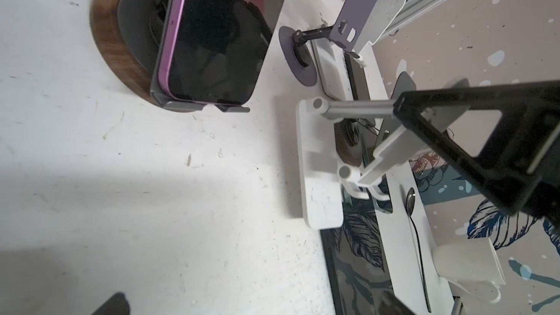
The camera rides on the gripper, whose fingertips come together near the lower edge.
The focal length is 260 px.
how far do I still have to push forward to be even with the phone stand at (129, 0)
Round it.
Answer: About 12 cm.
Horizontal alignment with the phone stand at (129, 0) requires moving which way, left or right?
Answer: Left.
